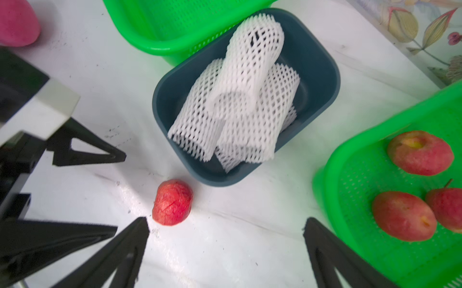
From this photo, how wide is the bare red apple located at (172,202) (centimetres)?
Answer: 4.7
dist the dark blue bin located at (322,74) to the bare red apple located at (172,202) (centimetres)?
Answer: 27.2
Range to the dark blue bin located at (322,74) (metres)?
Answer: 0.242
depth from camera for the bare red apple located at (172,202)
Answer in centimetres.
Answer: 20.5
